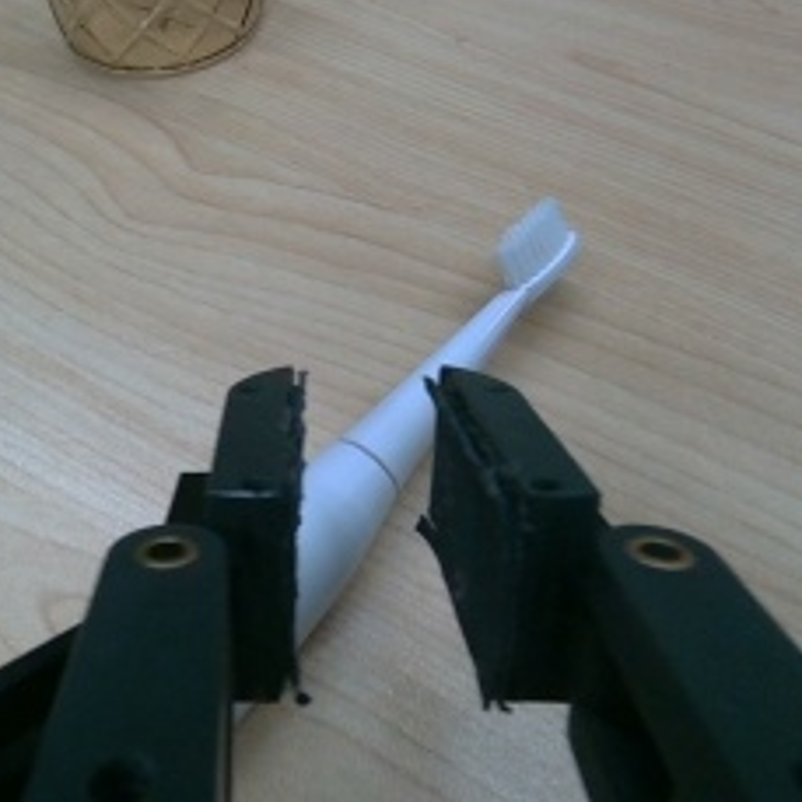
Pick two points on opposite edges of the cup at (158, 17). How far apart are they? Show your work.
Physical size ~ 6.4 cm
Edge pixels: (57, 17), (257, 17)
Size in the image = 257 - 57 = 200 px
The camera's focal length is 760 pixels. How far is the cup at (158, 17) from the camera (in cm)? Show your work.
Distance = focal length * physical size / size in the image = 760 * 6.4 / 200 = 24.3 cm
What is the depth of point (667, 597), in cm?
6.4
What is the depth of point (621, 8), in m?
0.26
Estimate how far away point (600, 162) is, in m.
0.21
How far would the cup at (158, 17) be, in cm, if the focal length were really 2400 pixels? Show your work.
Distance = focal length * physical size / size in the image = 2400 * 6.4 / 200 = 76.8 cm
